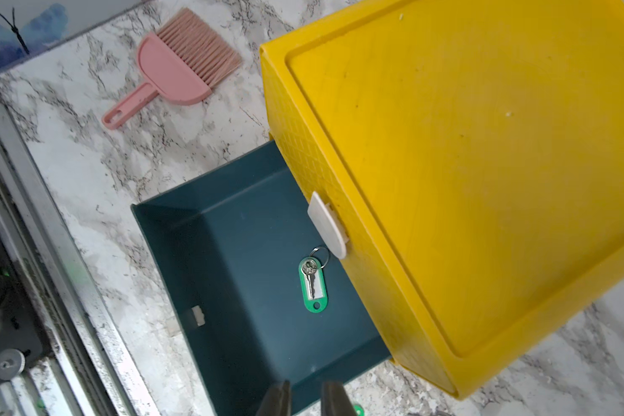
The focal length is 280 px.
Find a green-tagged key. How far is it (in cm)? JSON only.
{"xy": [311, 276], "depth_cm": 26.9}
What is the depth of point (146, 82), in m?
0.379
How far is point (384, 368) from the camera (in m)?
0.332
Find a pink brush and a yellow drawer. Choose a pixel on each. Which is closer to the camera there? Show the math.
Pink brush: at (185, 58), depth ≈ 39.0 cm
Yellow drawer: at (487, 123), depth ≈ 14.8 cm
Compare the depths: 14.8 < 39.0
Answer: yellow drawer
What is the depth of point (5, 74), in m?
0.377
